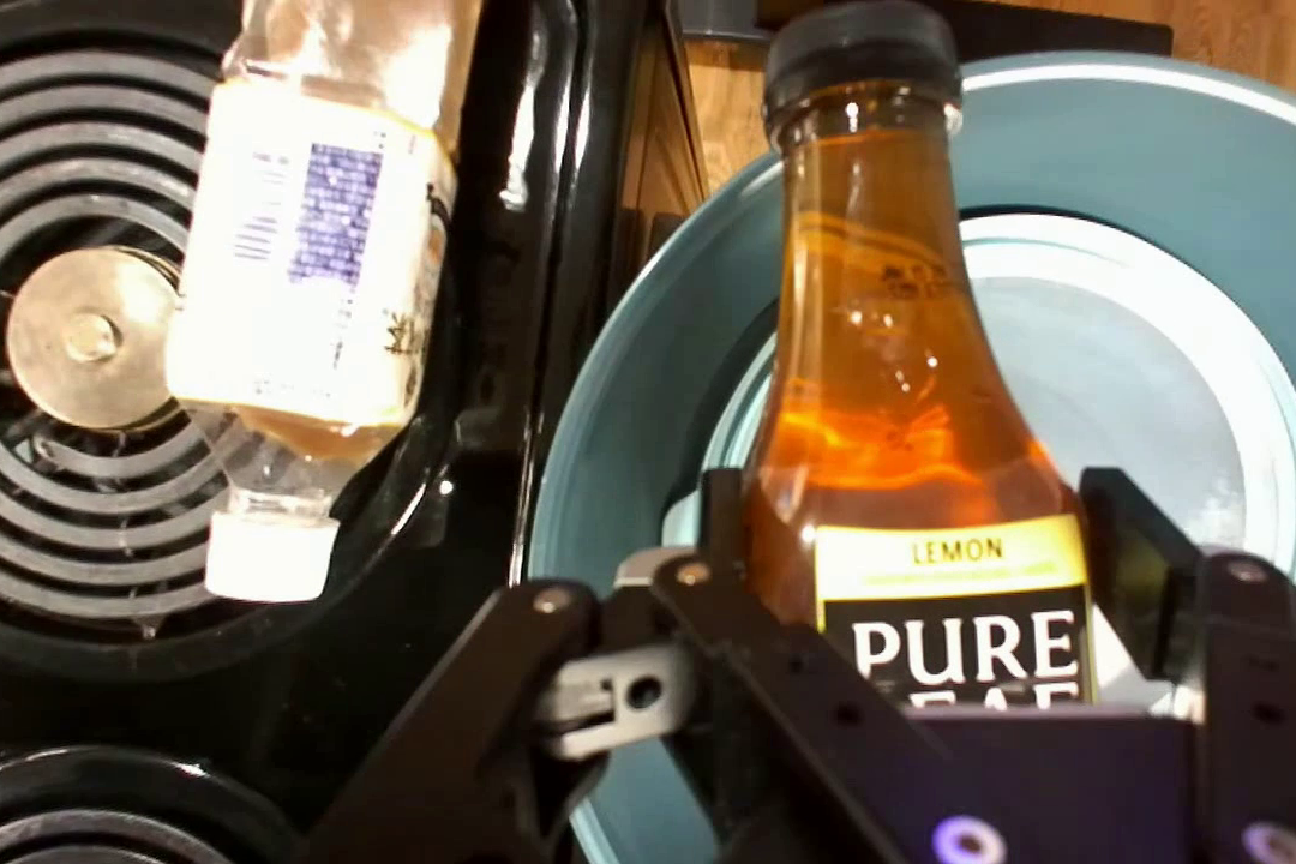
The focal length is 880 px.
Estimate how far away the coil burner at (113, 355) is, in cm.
30.1
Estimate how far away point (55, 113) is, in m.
0.293
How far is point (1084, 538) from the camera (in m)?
0.153
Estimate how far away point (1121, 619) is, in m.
0.150
